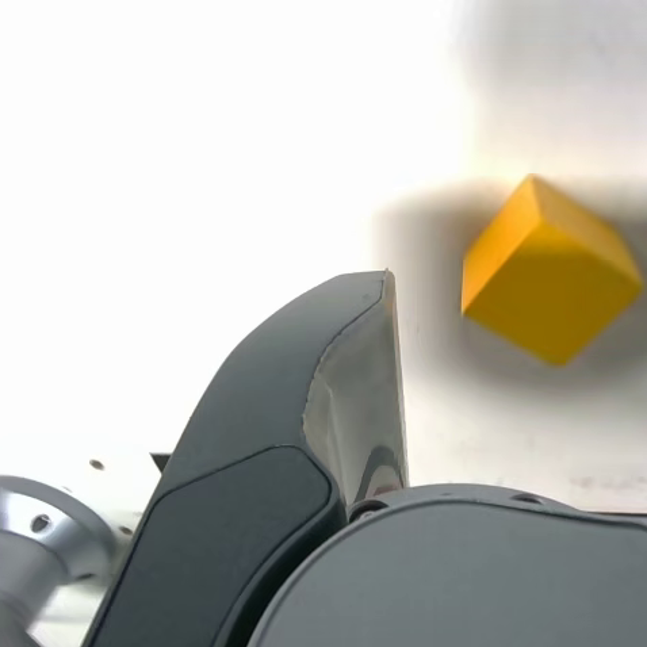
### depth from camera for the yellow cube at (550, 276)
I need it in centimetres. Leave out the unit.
15.9

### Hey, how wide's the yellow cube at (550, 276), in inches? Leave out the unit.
2.1

